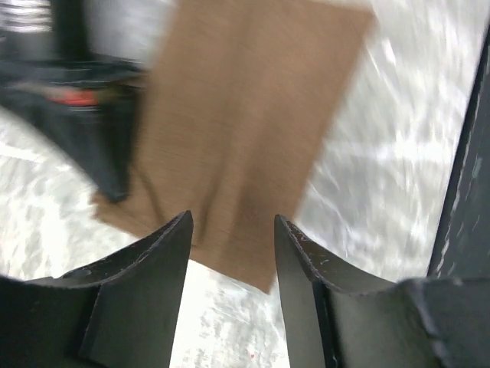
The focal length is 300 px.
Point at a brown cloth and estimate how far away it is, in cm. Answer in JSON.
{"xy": [249, 76], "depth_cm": 25.0}
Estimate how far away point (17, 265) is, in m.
0.248
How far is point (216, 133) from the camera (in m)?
0.243
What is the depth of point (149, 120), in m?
0.239
